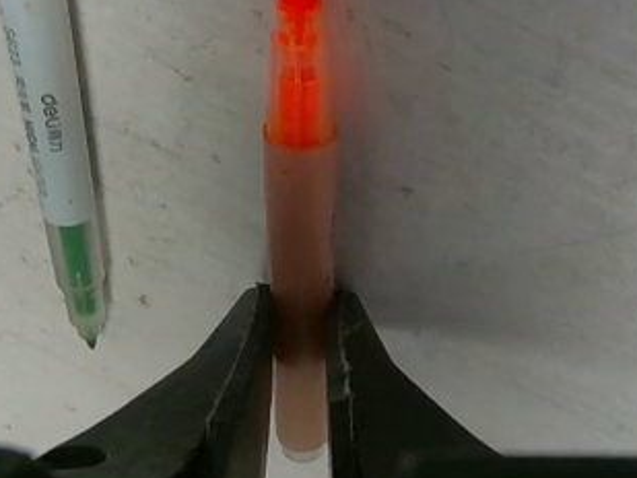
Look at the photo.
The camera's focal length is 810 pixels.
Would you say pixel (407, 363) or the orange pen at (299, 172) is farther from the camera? pixel (407, 363)
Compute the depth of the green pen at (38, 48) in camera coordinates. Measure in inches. 4.8 in
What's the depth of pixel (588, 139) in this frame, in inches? 4.3 in
